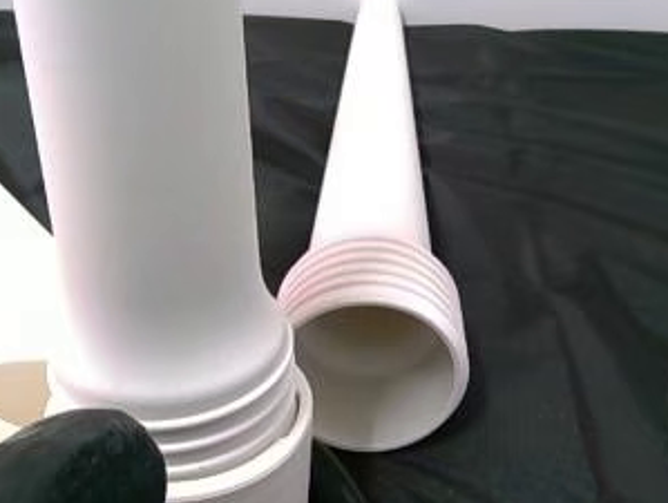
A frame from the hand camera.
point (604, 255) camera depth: 322mm.
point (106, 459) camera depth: 84mm.
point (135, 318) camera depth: 155mm.
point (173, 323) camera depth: 154mm.
